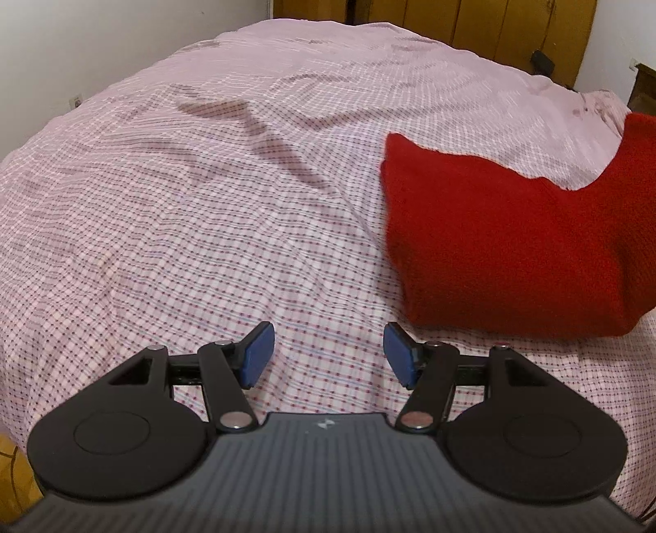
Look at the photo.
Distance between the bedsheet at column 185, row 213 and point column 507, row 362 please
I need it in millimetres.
About 268 millimetres.
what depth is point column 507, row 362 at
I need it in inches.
About 3.3 inches.
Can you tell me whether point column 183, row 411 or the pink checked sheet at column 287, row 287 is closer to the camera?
Point column 183, row 411.
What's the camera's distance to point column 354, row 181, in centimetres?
About 29.5 centimetres.
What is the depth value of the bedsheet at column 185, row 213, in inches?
About 10.2 inches.
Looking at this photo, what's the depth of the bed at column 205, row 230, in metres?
About 0.250 metres.
